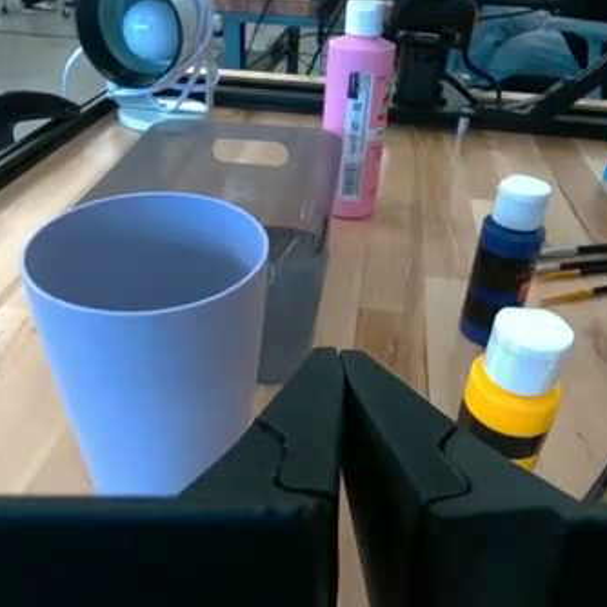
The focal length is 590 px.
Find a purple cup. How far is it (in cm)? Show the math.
Position in the image: (148, 346)
Opposite edges: (42, 342), (260, 342)
Size in the image = 260 − 42 = 218 px
Actual size ≈ 6.6 cm
Distance from the camera = focal length × actual size ÷ size in the image = 590 × 6.6 ÷ 218 = 17.9 cm
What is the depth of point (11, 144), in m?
0.564
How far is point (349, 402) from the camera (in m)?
0.085
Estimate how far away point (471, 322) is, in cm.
35.5
